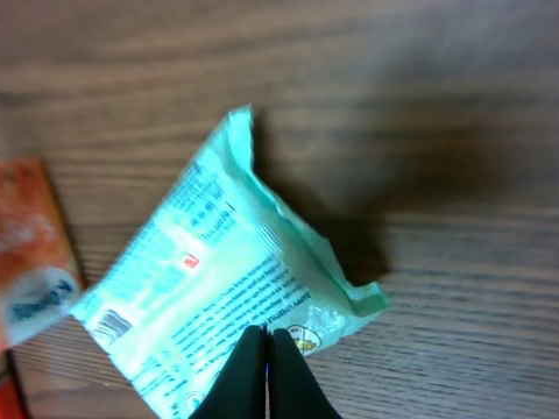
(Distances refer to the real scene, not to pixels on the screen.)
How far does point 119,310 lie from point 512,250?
0.141 meters

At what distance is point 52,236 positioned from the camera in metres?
0.167

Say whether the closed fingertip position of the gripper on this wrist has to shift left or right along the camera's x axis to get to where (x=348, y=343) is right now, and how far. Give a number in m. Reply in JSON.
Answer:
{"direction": "right", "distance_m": 0.028}

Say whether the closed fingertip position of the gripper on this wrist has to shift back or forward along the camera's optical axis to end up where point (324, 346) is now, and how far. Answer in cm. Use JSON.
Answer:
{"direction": "forward", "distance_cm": 2.1}

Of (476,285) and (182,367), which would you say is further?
(182,367)

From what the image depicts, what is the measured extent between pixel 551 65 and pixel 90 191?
17.1cm

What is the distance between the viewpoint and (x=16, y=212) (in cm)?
15.4

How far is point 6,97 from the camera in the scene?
6.70 inches

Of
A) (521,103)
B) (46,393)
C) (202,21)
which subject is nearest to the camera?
(521,103)

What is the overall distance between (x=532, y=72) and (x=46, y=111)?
18.2 cm

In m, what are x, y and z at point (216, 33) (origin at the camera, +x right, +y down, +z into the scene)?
(-0.022, -0.061, 0.128)

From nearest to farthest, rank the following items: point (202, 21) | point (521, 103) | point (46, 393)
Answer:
point (521, 103), point (202, 21), point (46, 393)

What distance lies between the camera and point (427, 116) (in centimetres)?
11.2

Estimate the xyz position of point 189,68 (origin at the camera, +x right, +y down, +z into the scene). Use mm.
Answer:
(-33, -51, 135)

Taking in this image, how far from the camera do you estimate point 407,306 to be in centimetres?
12.9

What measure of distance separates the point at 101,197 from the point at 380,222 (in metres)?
0.118

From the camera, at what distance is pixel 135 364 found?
15.1 cm

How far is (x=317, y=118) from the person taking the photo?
124mm

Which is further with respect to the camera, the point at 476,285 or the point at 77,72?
the point at 77,72

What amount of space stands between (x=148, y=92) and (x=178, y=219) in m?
0.053

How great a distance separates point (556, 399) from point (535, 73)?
0.099 m

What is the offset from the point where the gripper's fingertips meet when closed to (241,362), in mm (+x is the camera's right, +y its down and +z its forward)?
(-5, -5, -22)

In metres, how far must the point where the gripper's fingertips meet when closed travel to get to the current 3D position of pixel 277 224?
0.036

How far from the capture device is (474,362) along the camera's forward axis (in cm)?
12.5

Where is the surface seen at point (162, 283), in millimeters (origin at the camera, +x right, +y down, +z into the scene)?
(-43, 27, 136)

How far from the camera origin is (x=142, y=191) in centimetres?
15.5
